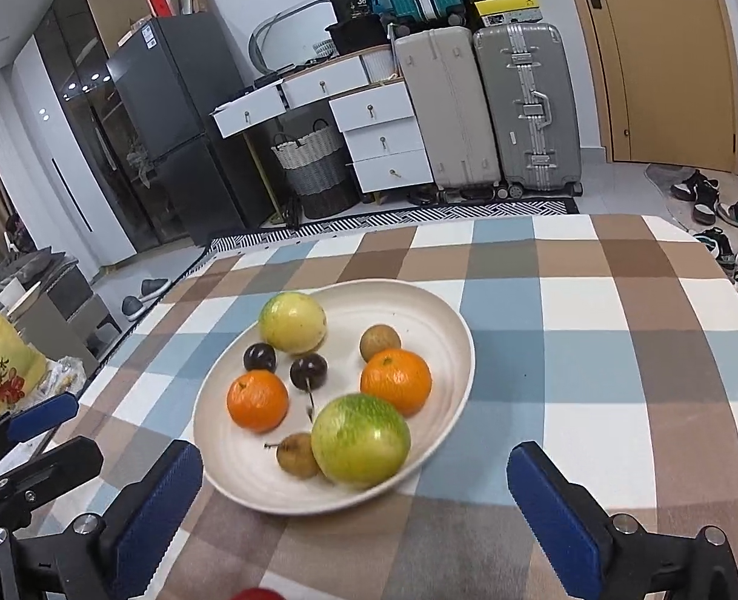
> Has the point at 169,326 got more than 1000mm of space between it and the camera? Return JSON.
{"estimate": false}
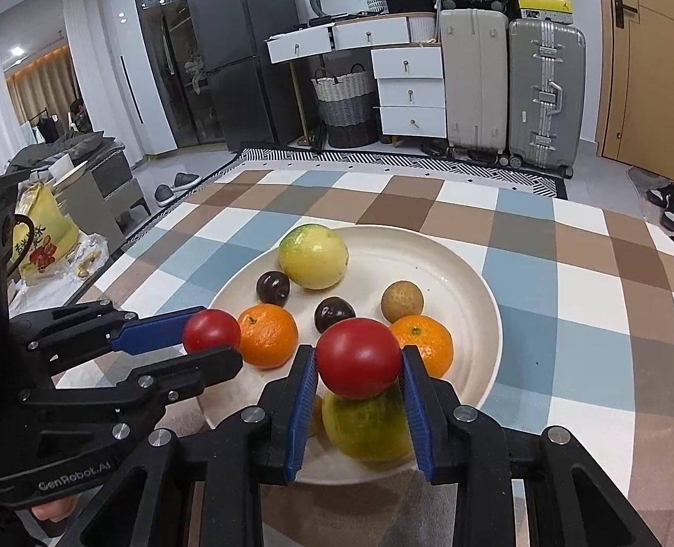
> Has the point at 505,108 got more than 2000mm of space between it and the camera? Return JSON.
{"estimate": false}
